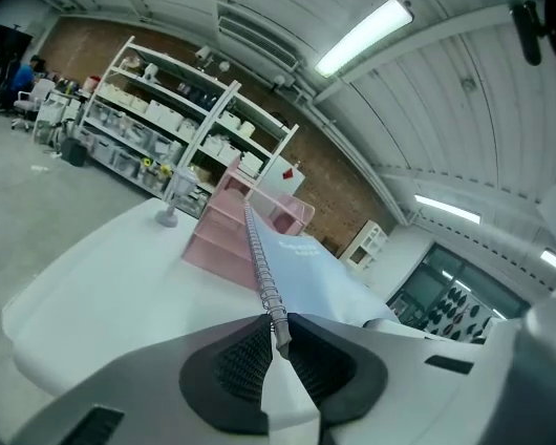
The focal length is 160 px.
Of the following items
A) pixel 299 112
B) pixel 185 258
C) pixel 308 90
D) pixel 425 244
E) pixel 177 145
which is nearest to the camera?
pixel 185 258

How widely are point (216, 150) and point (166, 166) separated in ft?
2.28

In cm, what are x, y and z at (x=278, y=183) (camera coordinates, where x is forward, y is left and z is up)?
(231.8, -0.8, 58.2)

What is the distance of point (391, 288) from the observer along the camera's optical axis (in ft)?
10.65

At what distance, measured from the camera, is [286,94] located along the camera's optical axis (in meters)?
2.36

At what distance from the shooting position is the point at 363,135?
2.63 meters

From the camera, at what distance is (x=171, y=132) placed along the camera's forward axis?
5.799 ft

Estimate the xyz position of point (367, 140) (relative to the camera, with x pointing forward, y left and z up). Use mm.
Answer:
(2650, -1699, 1599)

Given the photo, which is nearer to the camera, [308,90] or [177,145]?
[177,145]

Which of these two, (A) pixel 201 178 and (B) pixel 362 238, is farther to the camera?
(B) pixel 362 238

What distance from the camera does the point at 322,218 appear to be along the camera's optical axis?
3.39m

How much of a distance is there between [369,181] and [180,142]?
3.61 meters

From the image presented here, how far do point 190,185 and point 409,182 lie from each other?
3.75 meters

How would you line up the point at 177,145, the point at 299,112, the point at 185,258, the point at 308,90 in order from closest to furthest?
the point at 185,258, the point at 177,145, the point at 308,90, the point at 299,112

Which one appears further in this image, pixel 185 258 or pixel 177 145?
pixel 177 145

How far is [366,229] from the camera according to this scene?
356.2 cm

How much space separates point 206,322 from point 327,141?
3363mm

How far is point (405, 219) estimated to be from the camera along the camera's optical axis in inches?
135.33

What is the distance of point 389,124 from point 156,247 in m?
2.97

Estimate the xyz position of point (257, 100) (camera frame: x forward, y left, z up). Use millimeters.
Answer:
(2392, 346, 2120)

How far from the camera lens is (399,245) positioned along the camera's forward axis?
3.65 m

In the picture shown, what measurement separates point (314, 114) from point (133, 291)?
122.11 inches

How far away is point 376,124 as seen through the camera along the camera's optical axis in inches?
83.75
